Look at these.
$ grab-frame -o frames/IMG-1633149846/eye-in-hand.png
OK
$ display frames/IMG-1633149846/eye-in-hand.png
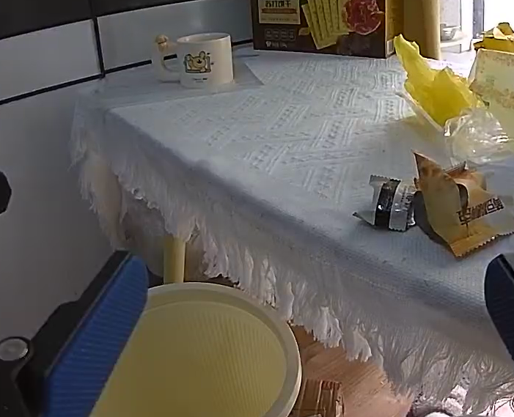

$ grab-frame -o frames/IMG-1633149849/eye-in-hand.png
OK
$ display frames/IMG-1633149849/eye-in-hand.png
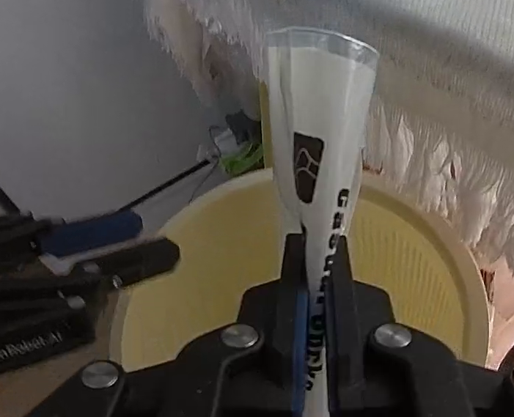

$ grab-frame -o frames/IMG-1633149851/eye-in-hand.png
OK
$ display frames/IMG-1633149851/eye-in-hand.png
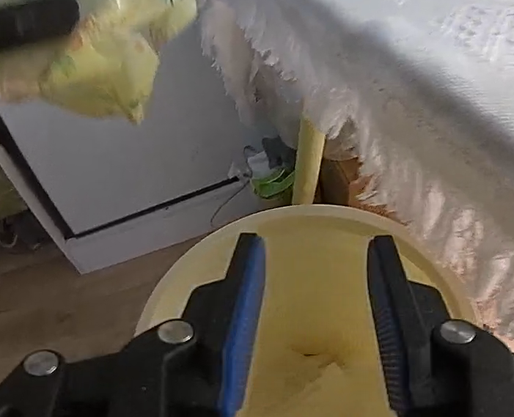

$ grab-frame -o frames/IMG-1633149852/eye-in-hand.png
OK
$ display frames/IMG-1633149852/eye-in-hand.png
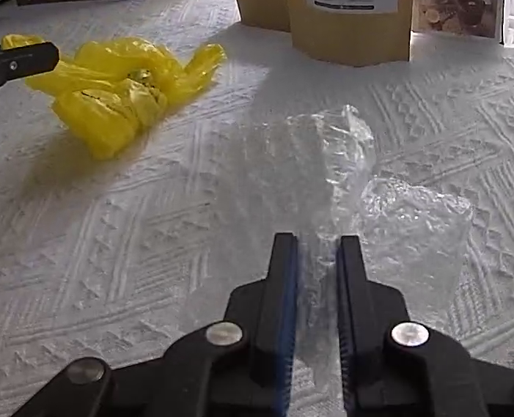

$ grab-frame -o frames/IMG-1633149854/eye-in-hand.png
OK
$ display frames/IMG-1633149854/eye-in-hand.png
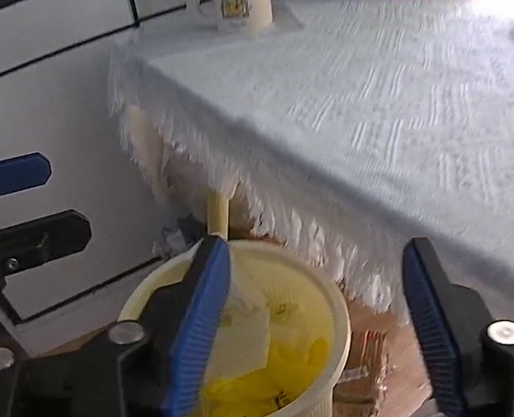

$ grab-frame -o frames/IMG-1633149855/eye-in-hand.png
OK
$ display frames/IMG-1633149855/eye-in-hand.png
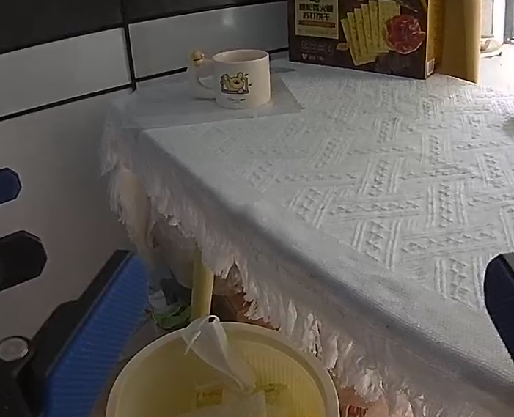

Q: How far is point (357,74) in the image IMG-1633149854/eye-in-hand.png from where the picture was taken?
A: 496 millimeters
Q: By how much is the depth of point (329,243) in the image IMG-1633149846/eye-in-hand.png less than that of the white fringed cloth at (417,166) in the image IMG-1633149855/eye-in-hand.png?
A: 180 millimeters
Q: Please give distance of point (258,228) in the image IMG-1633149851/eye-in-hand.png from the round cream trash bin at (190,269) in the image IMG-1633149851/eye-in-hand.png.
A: 61 millimeters
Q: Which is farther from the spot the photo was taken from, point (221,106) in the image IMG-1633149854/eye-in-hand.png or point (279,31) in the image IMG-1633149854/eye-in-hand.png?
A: point (279,31) in the image IMG-1633149854/eye-in-hand.png
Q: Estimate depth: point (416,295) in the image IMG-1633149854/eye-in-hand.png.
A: 101 millimeters
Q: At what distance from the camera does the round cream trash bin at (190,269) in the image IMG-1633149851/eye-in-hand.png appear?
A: 338 millimeters
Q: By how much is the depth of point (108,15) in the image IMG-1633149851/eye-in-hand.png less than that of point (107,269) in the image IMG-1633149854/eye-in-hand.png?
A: 985 millimeters
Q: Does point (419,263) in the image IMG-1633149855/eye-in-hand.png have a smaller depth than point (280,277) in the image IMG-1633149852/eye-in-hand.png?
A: no
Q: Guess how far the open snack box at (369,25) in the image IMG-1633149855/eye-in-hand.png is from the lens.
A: 833 millimeters
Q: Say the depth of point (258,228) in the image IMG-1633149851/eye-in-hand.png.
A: 348 millimeters
